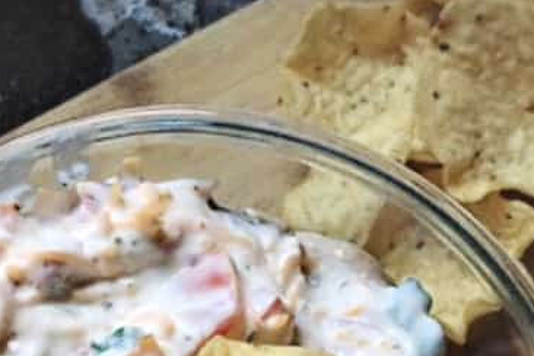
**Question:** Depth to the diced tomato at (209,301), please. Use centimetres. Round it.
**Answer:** 49

